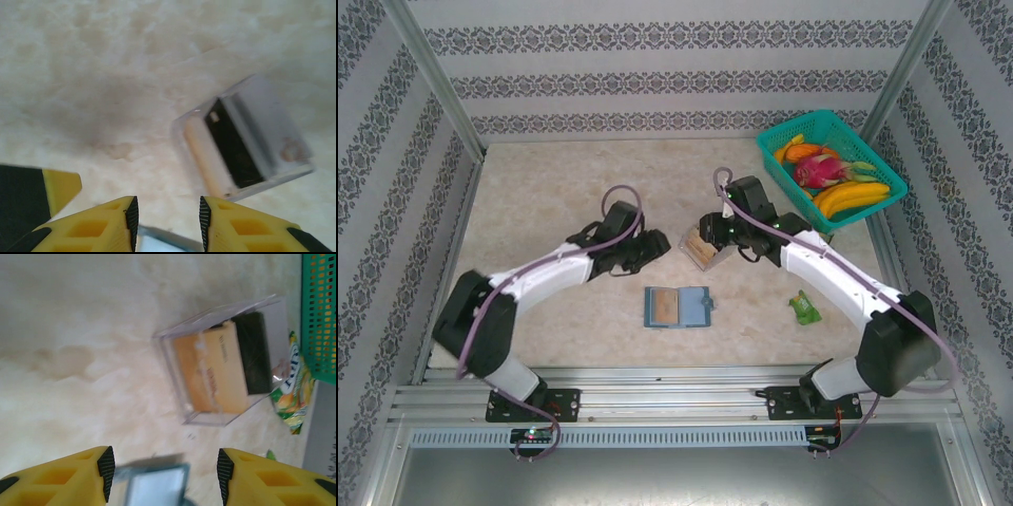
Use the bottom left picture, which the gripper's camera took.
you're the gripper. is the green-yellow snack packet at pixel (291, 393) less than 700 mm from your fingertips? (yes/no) yes
